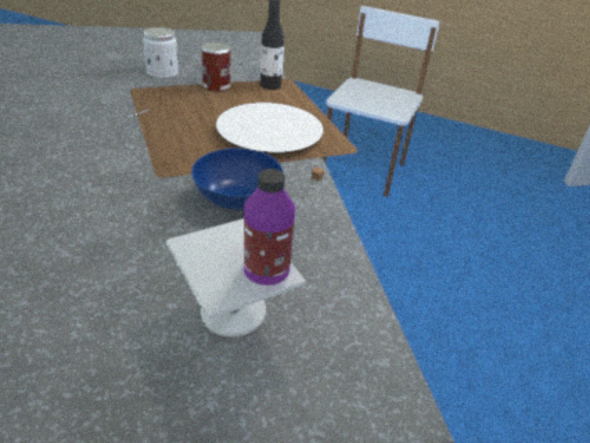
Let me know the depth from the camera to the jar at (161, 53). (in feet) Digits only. 4.3
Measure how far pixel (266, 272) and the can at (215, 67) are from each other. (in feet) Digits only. 2.7
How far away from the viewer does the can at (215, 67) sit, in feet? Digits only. 4.2
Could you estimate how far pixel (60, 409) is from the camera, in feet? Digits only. 1.9
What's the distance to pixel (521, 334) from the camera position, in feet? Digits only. 6.4
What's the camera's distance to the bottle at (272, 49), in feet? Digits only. 4.2
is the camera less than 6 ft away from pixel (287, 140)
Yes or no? yes
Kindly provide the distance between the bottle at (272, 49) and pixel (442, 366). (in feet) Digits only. 4.2
